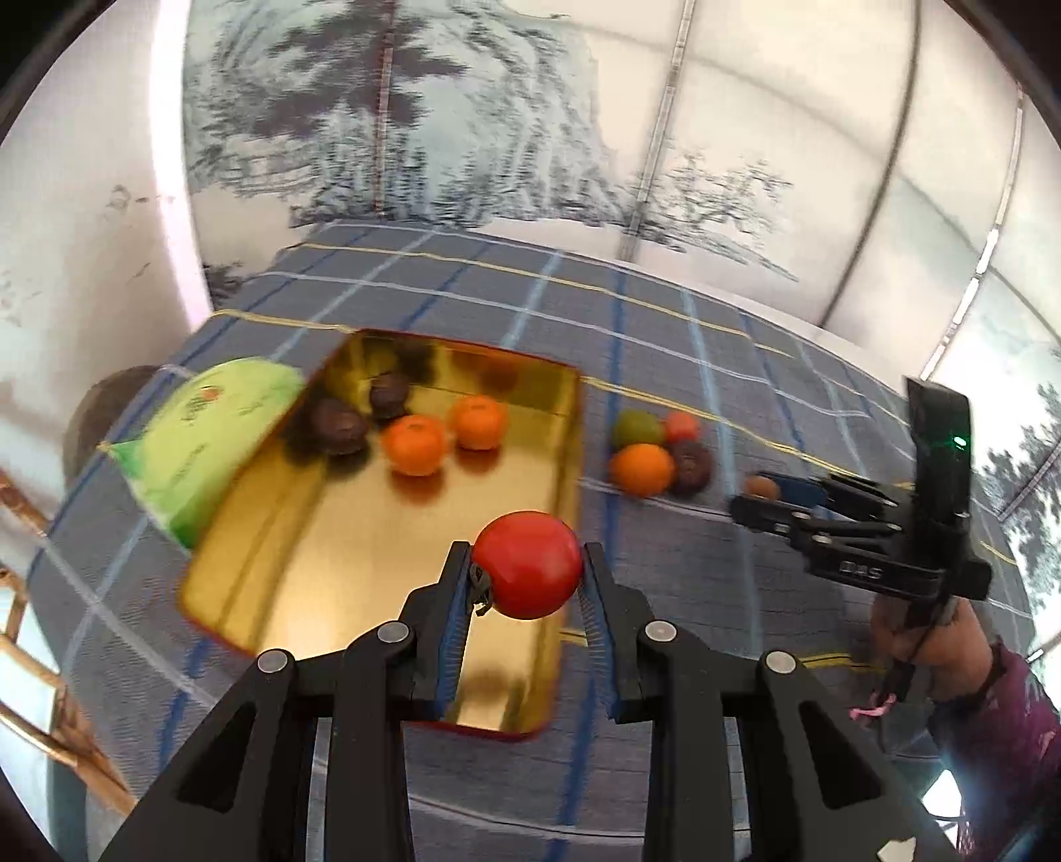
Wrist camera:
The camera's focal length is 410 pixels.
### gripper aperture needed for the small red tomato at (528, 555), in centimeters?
It measures about 2.6 cm.

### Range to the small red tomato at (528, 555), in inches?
That's 4.2 in.

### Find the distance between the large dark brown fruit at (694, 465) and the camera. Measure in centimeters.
Around 27.4 cm.

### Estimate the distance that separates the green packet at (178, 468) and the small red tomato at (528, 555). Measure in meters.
roughly 0.207 m

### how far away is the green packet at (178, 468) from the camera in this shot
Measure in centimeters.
16.7 cm, roughly.

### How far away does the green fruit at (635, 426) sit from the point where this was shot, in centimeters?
The camera is 28.5 cm from the green fruit at (635, 426).

